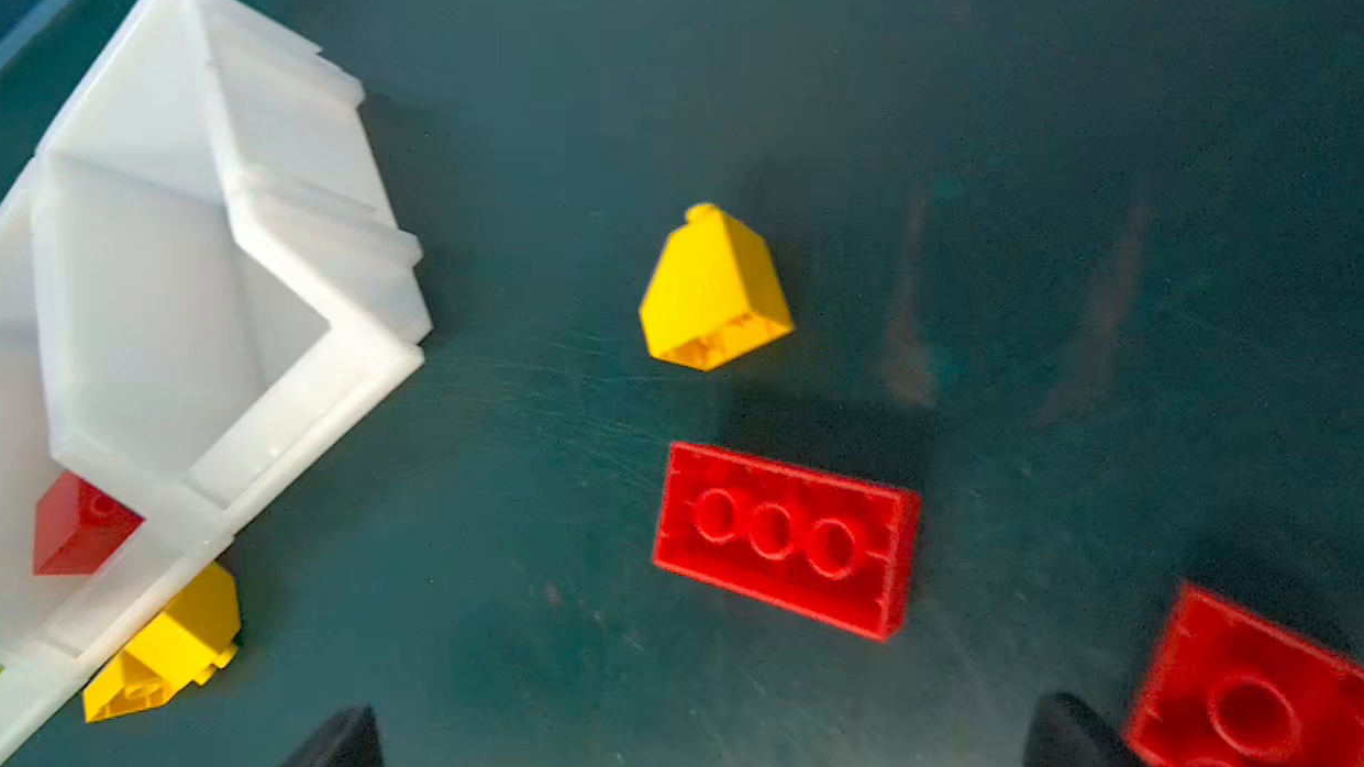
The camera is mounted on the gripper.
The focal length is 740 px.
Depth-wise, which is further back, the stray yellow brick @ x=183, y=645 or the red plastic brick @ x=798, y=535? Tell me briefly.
It would be the stray yellow brick.

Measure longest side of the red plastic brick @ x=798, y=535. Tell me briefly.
It comes to about 6.5 cm.

